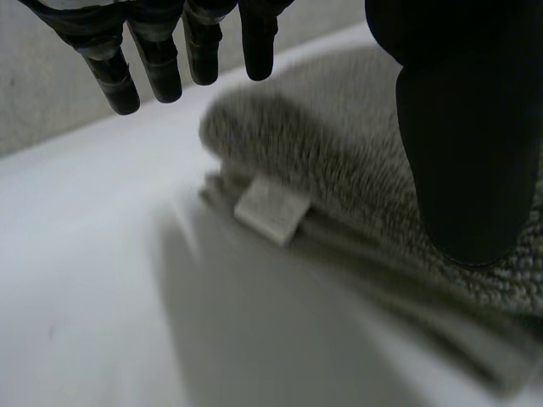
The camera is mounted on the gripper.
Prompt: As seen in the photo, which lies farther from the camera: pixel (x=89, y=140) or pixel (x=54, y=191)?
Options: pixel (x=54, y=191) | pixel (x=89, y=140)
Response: pixel (x=89, y=140)

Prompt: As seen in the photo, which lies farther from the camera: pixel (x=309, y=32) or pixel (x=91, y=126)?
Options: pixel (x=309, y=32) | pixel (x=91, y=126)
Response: pixel (x=309, y=32)

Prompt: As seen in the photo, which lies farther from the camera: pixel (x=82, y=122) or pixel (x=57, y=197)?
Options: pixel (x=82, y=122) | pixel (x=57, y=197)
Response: pixel (x=82, y=122)

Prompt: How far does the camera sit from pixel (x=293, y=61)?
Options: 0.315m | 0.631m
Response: 0.631m

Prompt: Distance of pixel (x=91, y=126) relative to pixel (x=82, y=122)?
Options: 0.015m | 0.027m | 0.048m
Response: 0.027m

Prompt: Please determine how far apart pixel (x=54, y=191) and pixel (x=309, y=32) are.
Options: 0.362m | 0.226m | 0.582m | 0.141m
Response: 0.582m

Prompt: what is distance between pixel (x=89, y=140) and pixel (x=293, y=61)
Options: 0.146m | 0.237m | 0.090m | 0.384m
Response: 0.384m

